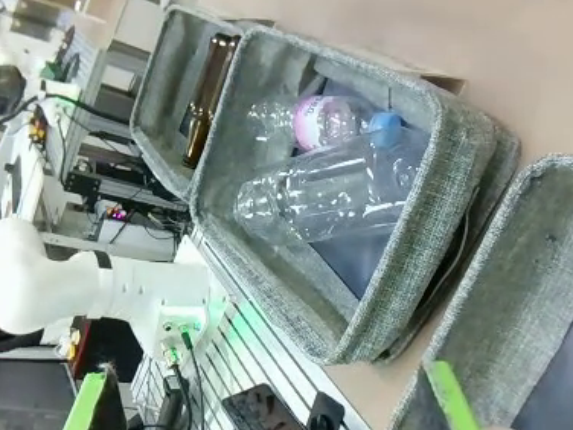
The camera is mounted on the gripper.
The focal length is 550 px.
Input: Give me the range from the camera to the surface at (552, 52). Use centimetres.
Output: 37.8
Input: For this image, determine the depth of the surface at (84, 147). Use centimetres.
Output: 232.7
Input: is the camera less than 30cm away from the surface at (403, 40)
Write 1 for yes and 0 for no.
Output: 0
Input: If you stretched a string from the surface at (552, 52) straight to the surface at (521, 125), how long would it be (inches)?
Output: 2.5
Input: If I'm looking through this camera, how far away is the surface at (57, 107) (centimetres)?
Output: 219.4
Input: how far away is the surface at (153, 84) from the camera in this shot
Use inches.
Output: 34.0
